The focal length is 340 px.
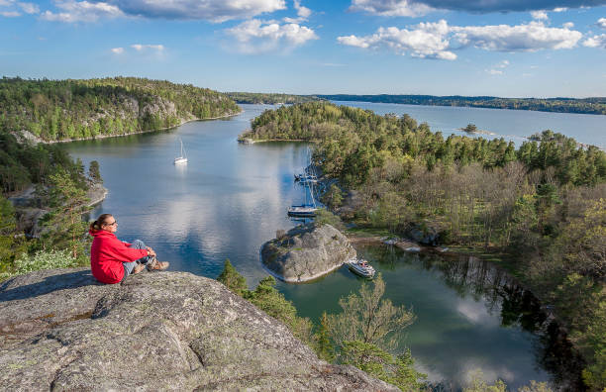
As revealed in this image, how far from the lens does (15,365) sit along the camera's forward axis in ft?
15.9

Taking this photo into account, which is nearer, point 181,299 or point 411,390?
point 181,299

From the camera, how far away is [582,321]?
88.1ft

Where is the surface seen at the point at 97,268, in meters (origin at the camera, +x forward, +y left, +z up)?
(7.73, 4.63, -1.64)

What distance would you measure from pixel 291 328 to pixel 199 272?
20.7 m

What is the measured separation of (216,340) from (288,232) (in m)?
40.4

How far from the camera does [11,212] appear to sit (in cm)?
3781

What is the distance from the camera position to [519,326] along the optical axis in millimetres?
33062

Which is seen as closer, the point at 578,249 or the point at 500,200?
the point at 578,249

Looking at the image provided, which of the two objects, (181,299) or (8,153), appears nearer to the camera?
(181,299)

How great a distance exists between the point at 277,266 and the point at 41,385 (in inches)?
1409

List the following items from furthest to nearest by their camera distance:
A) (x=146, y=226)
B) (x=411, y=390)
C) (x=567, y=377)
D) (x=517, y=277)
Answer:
(x=146, y=226)
(x=517, y=277)
(x=567, y=377)
(x=411, y=390)

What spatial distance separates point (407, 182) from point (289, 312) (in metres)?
44.2

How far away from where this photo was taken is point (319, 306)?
1355 inches

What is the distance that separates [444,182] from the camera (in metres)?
56.0

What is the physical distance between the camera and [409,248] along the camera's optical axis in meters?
48.8

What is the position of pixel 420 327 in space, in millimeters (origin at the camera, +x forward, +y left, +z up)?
(31875, -10900, -12187)

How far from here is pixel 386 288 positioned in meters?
38.8

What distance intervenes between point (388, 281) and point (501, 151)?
45.1m

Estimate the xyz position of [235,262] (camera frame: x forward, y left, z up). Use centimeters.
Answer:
(4184, 827, -815)

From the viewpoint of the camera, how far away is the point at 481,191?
49594mm

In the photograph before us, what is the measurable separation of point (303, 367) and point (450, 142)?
246ft

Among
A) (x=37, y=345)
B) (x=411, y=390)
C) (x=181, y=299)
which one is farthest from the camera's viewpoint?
(x=411, y=390)
